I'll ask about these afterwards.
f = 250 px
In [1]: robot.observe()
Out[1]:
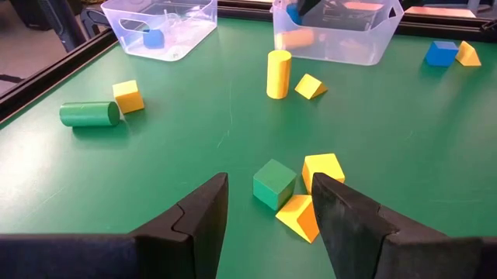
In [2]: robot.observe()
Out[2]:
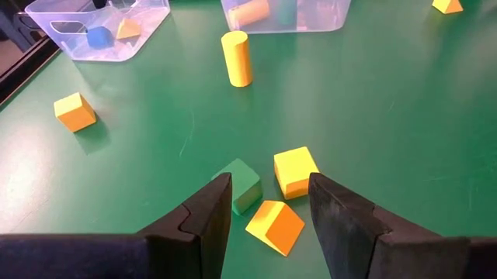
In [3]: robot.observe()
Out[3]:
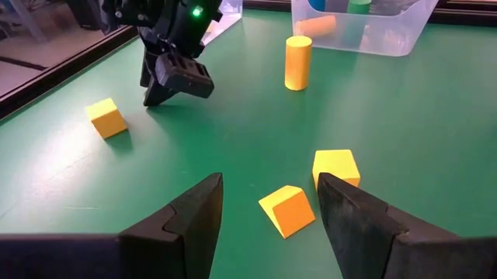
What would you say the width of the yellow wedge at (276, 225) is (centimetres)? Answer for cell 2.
Roughly 3.7 cm.
